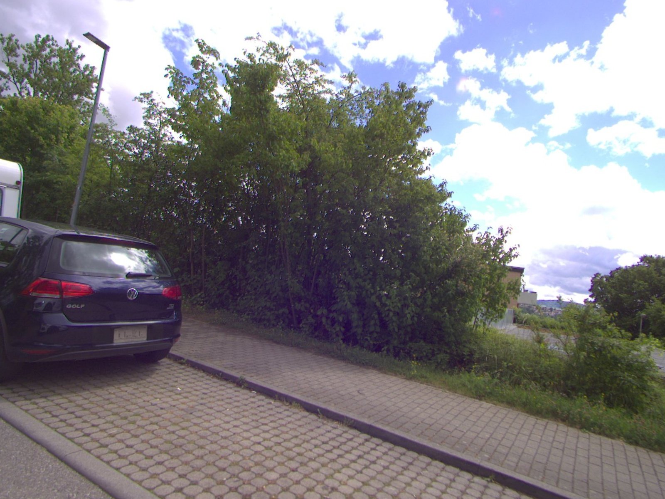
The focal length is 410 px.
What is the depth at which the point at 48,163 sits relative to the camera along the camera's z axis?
12.6m

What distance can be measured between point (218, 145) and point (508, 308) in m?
6.34

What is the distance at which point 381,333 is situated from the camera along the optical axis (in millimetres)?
7154

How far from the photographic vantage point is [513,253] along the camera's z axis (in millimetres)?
7316

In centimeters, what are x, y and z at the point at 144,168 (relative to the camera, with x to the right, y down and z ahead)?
(-469, -194, 1057)

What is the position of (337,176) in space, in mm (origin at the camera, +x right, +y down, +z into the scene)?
(104, -1328, 7771)

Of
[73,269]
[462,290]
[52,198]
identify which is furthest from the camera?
[52,198]

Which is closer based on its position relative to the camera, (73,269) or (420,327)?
(73,269)

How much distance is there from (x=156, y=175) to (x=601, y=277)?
53.9 meters

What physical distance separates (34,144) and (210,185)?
21.5ft

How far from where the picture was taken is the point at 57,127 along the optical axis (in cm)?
1346

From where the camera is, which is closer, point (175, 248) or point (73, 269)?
point (73, 269)

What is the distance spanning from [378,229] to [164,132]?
6990 millimetres

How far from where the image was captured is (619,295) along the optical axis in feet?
145

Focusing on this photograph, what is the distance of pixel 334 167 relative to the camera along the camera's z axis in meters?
6.55

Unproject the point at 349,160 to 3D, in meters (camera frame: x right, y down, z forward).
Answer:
(0.30, -1.48, 7.11)

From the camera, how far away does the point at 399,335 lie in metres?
6.84

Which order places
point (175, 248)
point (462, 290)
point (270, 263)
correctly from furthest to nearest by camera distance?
point (175, 248) → point (270, 263) → point (462, 290)

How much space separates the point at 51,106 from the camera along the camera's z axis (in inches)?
544

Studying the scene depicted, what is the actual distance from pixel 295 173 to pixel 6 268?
375cm

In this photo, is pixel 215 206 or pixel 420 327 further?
pixel 215 206

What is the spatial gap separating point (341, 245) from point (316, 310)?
133 cm

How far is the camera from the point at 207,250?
10.3 metres
